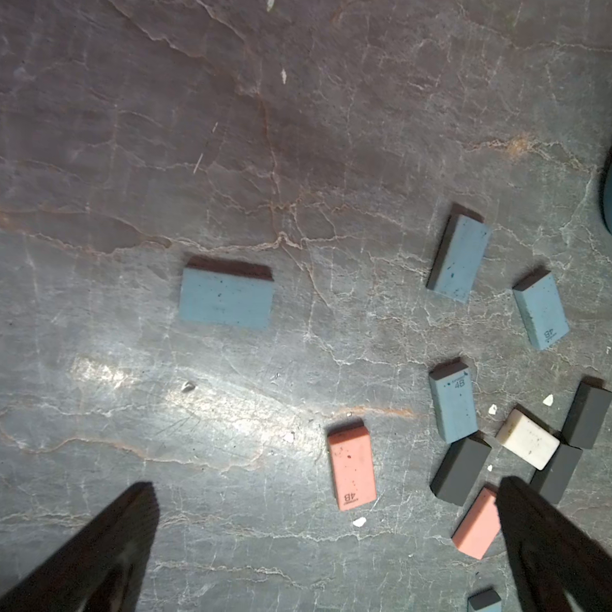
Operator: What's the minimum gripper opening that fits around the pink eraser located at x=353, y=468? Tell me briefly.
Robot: Approximately 0.026 metres.
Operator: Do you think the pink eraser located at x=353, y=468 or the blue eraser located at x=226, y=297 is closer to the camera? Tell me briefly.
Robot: It looks like the blue eraser is nearer.
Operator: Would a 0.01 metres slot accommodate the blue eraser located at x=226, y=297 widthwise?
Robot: no
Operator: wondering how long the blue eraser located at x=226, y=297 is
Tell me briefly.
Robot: Maybe 0.045 metres.
